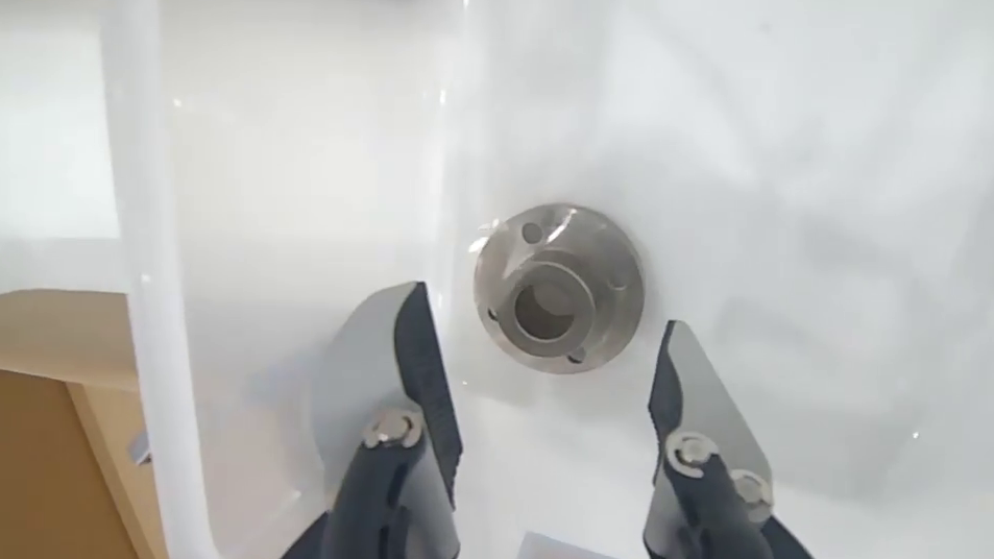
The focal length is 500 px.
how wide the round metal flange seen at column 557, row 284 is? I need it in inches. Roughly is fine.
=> 2
